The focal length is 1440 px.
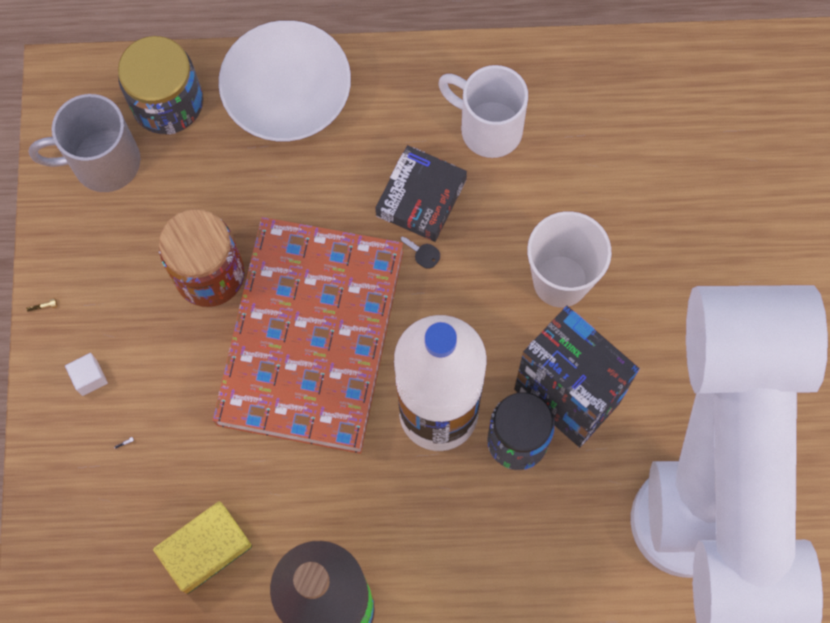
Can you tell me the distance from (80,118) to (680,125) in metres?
0.699

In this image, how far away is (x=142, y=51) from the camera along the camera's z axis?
162.9 centimetres

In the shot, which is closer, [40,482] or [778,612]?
[778,612]

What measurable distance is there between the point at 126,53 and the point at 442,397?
57.9 centimetres

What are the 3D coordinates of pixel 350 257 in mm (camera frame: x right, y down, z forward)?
(-73, -61, 1625)

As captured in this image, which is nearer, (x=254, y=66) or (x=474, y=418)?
(x=474, y=418)

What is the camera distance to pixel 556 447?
62.69 inches

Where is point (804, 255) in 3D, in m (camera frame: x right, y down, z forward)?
(0.447, -0.065, 1.653)

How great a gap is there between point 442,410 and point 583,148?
0.447 metres

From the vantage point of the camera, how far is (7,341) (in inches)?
97.24

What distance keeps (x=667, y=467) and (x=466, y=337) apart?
0.259m

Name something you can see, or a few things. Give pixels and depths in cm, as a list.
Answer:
- box (421, 193): 164.7 cm
- jar (520, 431): 149.0 cm

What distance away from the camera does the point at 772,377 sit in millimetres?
1200

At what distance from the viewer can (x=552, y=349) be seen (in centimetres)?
145.1

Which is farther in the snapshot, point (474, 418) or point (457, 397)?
point (474, 418)

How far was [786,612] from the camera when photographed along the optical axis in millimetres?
1298

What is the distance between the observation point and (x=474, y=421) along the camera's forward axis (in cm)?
154.9

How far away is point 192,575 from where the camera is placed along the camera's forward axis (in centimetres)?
152.2
